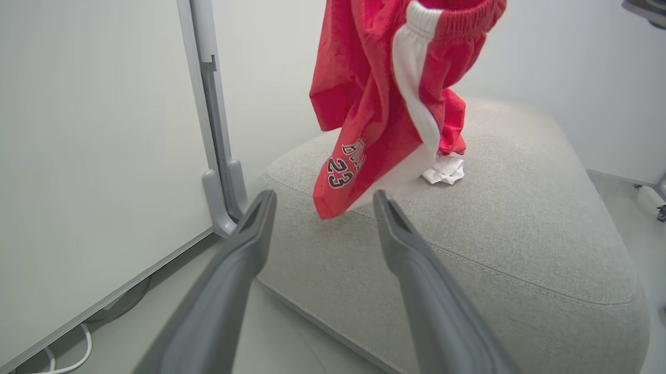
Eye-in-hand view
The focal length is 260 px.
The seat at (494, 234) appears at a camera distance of 28.7 centimetres.
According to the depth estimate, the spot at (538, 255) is 26.4 centimetres from the camera.
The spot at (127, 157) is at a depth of 46.0 centimetres.
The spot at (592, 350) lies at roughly 22.2 centimetres from the camera.
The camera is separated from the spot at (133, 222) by 50.0 centimetres.
